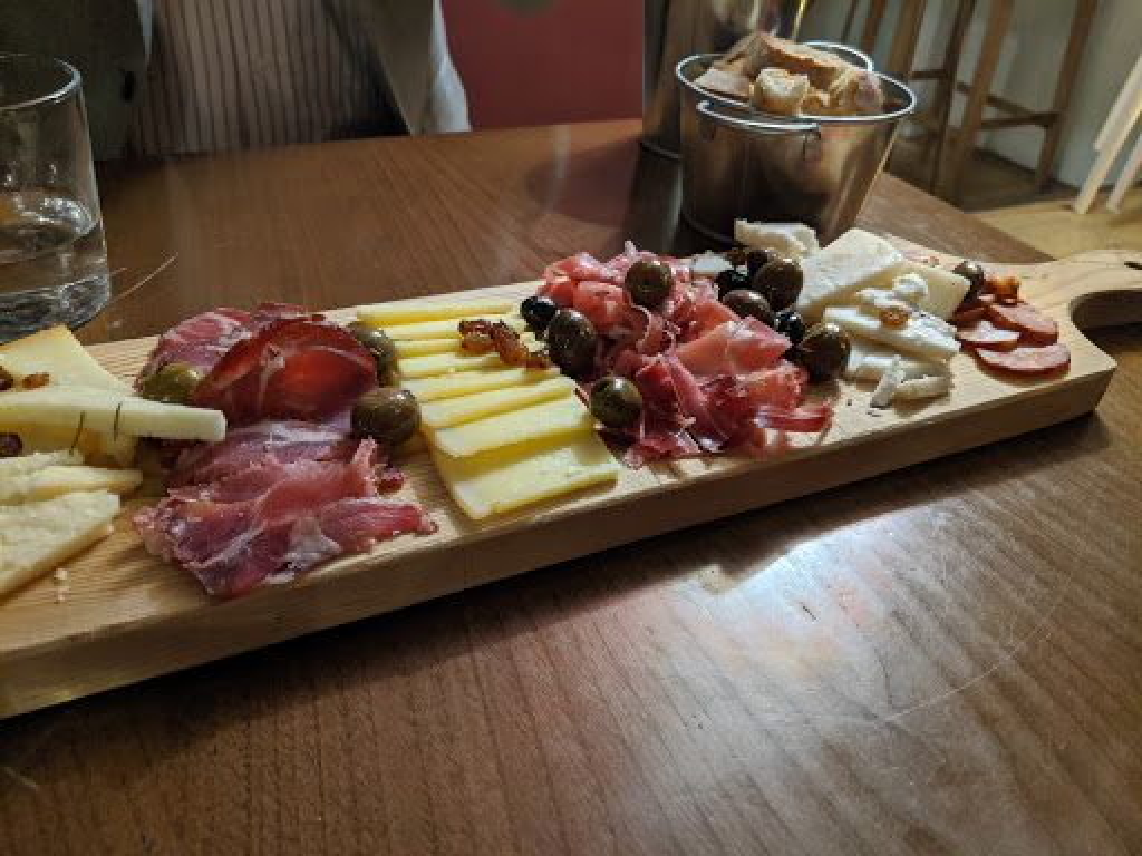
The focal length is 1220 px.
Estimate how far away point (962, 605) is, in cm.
43.4
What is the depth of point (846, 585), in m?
0.438
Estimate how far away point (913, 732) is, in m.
0.391
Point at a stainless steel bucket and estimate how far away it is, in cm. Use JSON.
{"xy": [779, 159], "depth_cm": 61.8}
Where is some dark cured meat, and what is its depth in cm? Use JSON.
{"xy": [275, 520], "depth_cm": 40.5}
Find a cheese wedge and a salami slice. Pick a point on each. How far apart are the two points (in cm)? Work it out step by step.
Cheese wedge: pixel (525, 473), depth ≈ 43.9 cm
Salami slice: pixel (1027, 360), depth ≈ 53.2 cm
Difference across the image ≈ 22.1 cm
Depth difference = 53.2 - 43.9 = 9.3 cm
Straight-line distance = sqrt(difference across the image^2 + depth difference^2) = sqrt(22.1^2 + 9.3^2) = 24.0 cm
